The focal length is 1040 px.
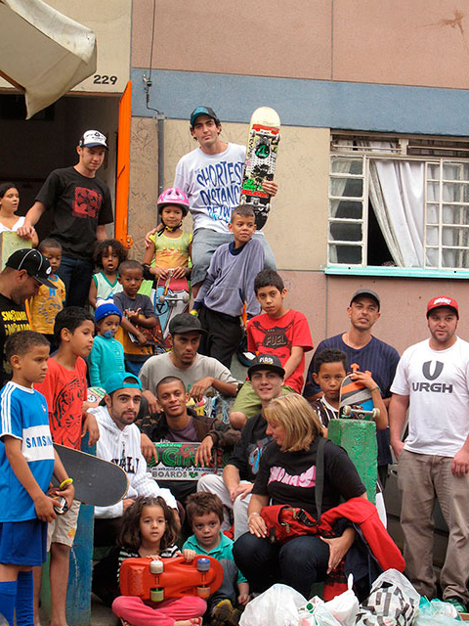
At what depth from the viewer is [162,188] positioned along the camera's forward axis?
11.4 metres

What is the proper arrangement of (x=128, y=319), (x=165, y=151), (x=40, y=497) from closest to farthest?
(x=40, y=497), (x=128, y=319), (x=165, y=151)

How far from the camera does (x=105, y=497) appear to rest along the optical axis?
20.5 ft

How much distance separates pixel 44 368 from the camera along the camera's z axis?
5.55m

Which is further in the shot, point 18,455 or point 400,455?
point 400,455

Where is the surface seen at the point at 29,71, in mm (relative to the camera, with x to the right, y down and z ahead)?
(-1345, -1582, 6789)

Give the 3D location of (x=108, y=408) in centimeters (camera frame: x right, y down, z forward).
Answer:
(-86, 66, 715)

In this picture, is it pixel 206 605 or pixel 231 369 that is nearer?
pixel 206 605

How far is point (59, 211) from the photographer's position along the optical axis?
933 centimetres

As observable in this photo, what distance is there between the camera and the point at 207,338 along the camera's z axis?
911cm

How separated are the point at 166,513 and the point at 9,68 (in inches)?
121

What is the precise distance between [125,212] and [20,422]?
564 centimetres

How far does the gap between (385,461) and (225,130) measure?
525cm

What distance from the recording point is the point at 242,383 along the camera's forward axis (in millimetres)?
8119

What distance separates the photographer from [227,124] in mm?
11687

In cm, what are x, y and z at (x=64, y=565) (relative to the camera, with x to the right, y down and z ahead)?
(-99, 147, 607)

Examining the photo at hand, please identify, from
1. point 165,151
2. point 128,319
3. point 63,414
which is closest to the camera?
point 63,414

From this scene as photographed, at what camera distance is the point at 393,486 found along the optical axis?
8.07 m

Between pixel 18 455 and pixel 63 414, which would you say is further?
pixel 63 414

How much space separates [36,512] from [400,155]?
7.99 meters

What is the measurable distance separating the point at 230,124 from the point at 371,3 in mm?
2235

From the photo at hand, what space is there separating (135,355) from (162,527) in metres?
2.45

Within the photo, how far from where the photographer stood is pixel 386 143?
12.3 meters
